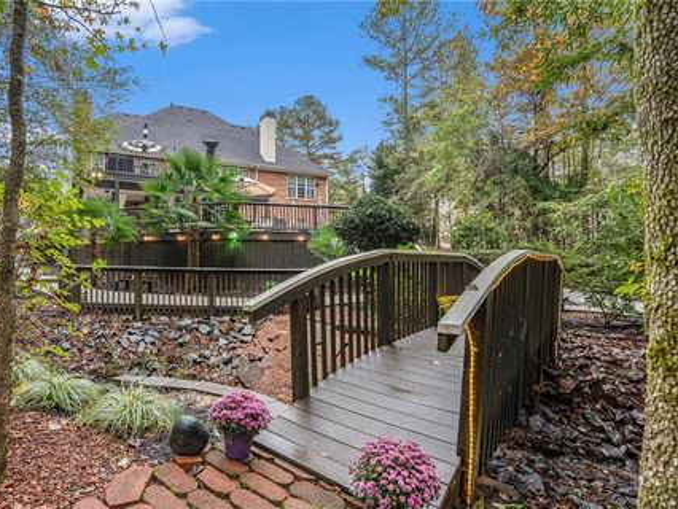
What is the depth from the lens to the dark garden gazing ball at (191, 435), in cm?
239.1
